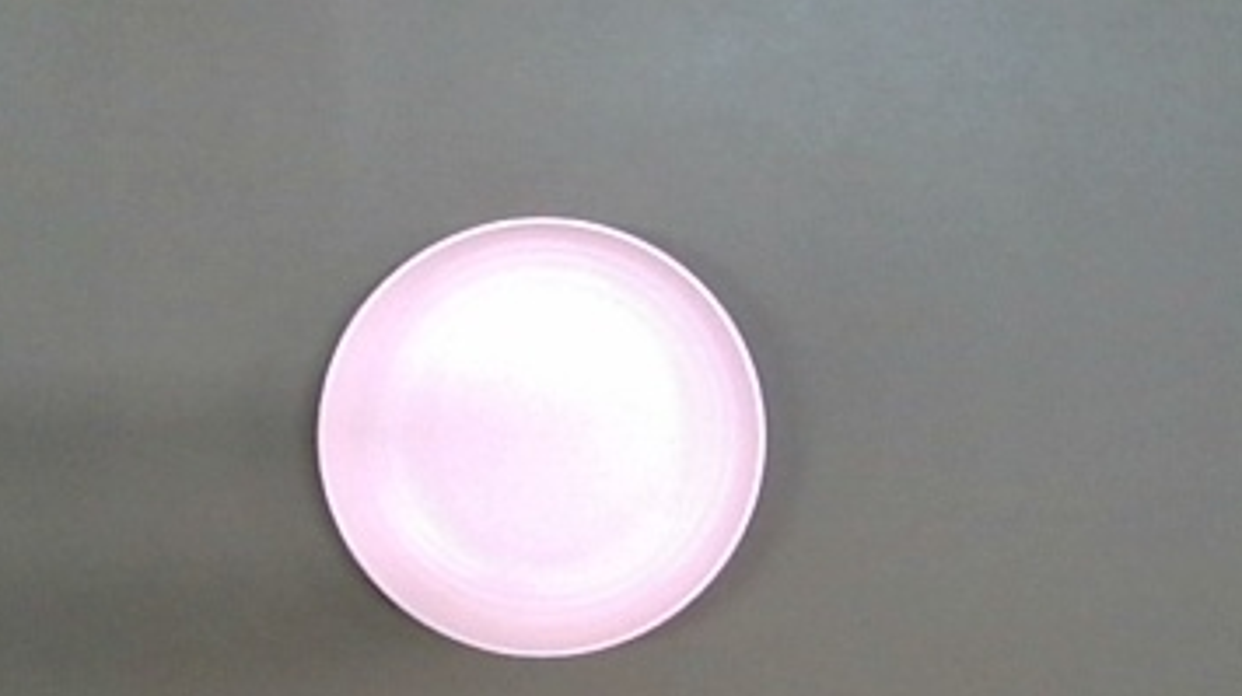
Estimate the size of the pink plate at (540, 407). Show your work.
True span ~ 19.7 cm
Opposite edges: (386, 281), (698, 593)
Span in the image = sqrt((698 - 386)**2 + (593 - 281)**2) = 441 px
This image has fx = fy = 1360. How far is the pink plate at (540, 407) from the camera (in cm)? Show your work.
Distance from the camera = focal length * true span / span in the image = 1360 * 19.7 / 441 = 60.8 cm
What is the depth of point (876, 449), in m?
0.63
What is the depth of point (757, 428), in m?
0.60
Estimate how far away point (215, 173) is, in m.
0.60
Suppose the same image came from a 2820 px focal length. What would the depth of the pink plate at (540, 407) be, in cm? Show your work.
Distance from the camera = focal length * true span / span in the image = 2820 * 19.7 / 441 = 126.0 cm
